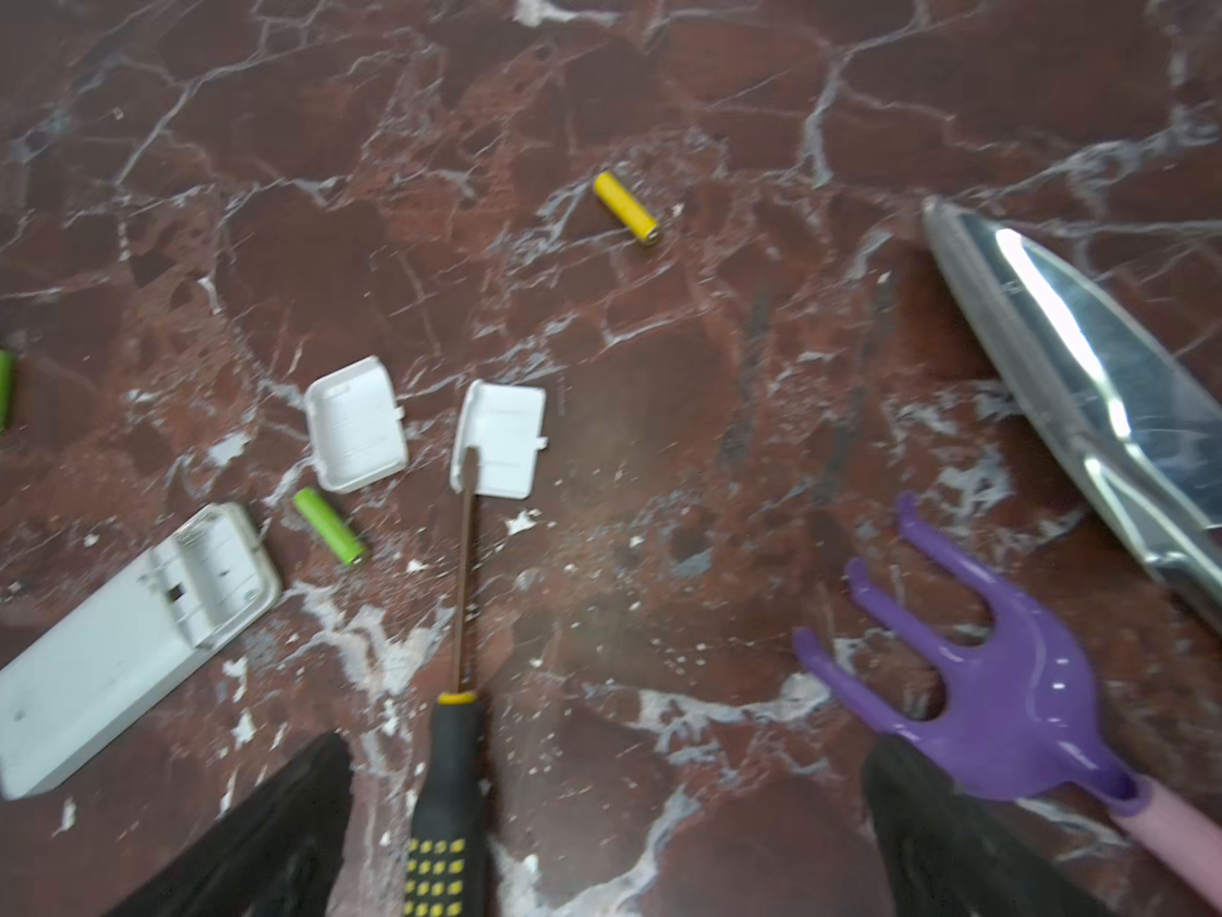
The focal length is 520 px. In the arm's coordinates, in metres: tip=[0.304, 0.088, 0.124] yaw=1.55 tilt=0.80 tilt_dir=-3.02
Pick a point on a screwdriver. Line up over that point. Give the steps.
Screwdriver: pixel (447, 793)
Going straight down, the gripper lands at: (640, 699)
Offset right in the picture ≈ -0.069 m
Offset up in the picture ≈ -0.029 m
Picture right, in the arm's axes = (cos(yaw), sin(yaw)) = (cos(1.55), sin(1.55)) = (0.021, 1.000)
Picture up, in the arm's axes = (-sin(yaw), cos(yaw)) = (-1.000, 0.021)
Move = offset right × picture right + offset up × picture up = -0.069 × (0.021, 1.000) + (-0.029) × (-1.000, 0.021) = (0.028, -0.070) m
Goal = tip + move = (0.304, 0.088) + (0.028, -0.070) = (0.332, 0.018) m
Distance to move = √(0.028² + (-0.070)²) = 0.075 m
Lined up before moving (within 0.02 m)? 0.075 ≥ 0.02, so no
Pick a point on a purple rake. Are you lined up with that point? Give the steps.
Purple rake: pixel (1000, 698)
Going straight down, the gripper lands at: (640, 699)
Offset right in the picture ≈ 0.126 m
Offset up in the picture ≈ 0.001 m
Picture right, in the arm's axes = (cos(yaw), sin(yaw)) = (cos(1.55), sin(1.55)) = (0.021, 1.000)
Picture up, in the arm's axes = (-sin(yaw), cos(yaw)) = (-1.000, 0.021)
Move = offset right × picture right + offset up × picture up = 0.126 × (0.021, 1.000) + 0.001 × (-1.000, 0.021) = (0.002, 0.126) m
Goal = tip + move = (0.304, 0.088) + (0.002, 0.126) = (0.306, 0.214) m
Distance to move = √(0.002² + 0.126²) = 0.126 m
Lined up (within 0.02 m)? 0.126 ≥ 0.02, so no
